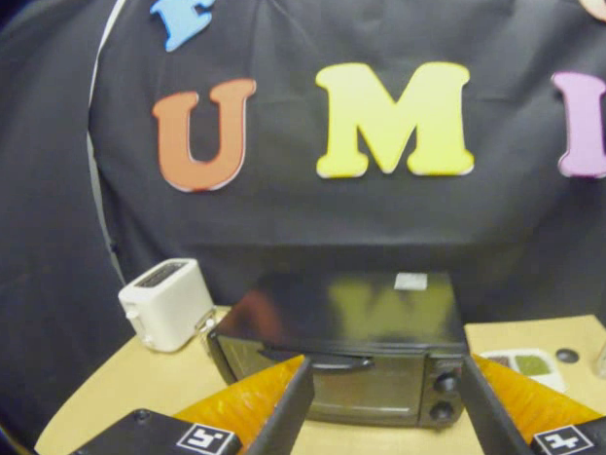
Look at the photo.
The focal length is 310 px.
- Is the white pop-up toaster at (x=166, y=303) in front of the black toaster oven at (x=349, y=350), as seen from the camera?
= nope
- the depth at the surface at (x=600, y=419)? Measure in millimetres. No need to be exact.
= 41
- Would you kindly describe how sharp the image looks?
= Slightly soft and hazy
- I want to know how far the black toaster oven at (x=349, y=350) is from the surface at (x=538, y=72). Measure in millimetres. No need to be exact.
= 769
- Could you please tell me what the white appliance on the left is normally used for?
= Toasting bread
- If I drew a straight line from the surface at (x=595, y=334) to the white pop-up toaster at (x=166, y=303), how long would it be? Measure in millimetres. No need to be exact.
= 930
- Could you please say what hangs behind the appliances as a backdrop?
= Dark cloth with colourful letters
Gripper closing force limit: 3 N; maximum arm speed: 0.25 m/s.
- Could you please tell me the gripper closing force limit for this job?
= 3 N
